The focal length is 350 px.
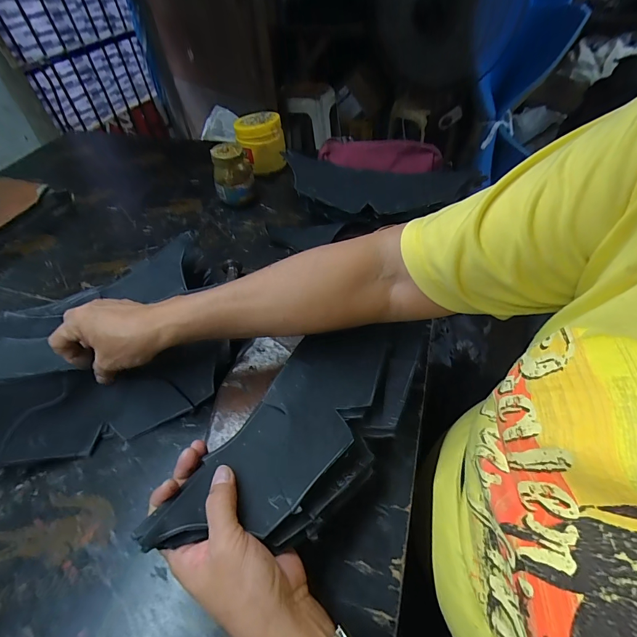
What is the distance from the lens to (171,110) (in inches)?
87.05

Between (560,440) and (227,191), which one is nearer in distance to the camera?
(560,440)

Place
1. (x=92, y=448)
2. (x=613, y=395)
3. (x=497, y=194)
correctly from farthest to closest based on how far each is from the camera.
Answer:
(x=92, y=448) → (x=497, y=194) → (x=613, y=395)

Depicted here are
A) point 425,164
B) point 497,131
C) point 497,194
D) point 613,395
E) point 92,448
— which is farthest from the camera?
point 497,131

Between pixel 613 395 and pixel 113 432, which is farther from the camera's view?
pixel 113 432

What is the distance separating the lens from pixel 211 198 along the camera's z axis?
0.68 m

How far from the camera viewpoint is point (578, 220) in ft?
0.65

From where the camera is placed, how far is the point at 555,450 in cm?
19.3

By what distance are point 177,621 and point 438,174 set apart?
63.3cm

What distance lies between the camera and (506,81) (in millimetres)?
1250

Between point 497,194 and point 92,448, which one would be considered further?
point 92,448

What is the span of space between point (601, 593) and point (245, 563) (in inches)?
7.44

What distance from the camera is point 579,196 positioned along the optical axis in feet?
0.63

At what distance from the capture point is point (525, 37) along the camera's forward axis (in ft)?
3.64

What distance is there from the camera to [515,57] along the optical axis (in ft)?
3.79

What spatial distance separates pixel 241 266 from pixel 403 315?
0.933 ft

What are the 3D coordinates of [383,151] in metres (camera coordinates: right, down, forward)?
(0.117, -0.302, 0.627)

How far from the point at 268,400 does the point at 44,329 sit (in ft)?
0.96

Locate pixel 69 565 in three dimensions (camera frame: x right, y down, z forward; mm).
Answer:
(-209, 207, 292)

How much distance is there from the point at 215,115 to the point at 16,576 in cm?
98.9

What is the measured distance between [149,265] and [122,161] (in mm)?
575

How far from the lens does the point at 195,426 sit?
1.217 feet

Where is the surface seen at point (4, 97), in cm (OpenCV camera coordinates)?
(-107.7, -76.0, 119.4)
